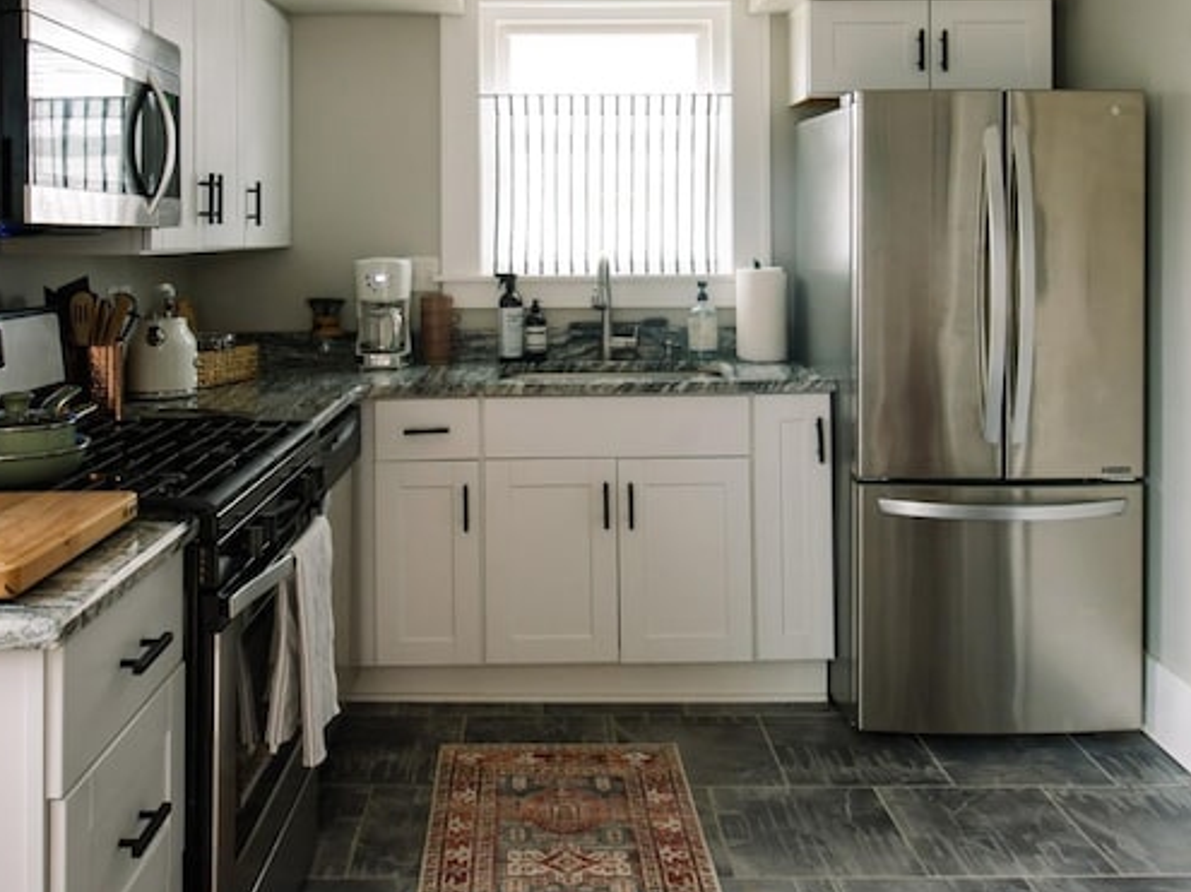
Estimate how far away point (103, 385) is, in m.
2.866
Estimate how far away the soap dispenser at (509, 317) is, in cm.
421.1
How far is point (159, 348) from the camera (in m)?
3.287
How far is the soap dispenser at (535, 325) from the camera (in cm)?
423.4
